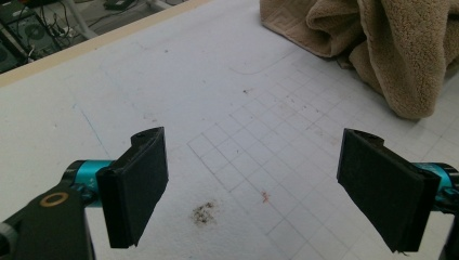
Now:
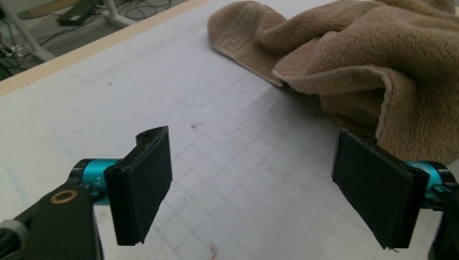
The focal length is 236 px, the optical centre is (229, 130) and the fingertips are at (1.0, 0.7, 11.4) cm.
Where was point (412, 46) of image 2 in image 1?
out of view
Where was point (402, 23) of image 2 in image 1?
out of view
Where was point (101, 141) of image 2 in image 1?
[160, 98]
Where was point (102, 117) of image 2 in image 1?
[160, 79]
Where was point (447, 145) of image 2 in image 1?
out of view
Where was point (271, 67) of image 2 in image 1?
[322, 44]
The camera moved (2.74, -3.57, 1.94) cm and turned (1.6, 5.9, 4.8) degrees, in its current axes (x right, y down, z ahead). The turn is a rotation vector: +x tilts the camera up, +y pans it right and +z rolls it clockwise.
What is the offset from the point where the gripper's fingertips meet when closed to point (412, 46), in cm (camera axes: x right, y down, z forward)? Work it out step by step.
In image 1: out of view, so can't triangulate
Depth by eye ≈ 17.9 cm
Right of the camera ≈ 14.1 cm
Down from the camera ≈ -6.5 cm
Offset = (right, down, depth) − fingertips = (14.1, -6.5, 17.9) − (1.0, 0.7, 11.4) = (13.1, -7.2, 6.5) cm
Between the fingers? no
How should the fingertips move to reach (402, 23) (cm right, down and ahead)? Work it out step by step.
In image 1: out of view, so can't triangulate
Depth by eye ≈ 19.3 cm
Right of the camera ≈ 14.3 cm
Down from the camera ≈ -8.8 cm
Offset = (right, down, depth) − fingertips = (14.3, -8.8, 19.3) − (1.0, 0.7, 11.4) = (13.3, -9.5, 7.9) cm
Between the fingers? no
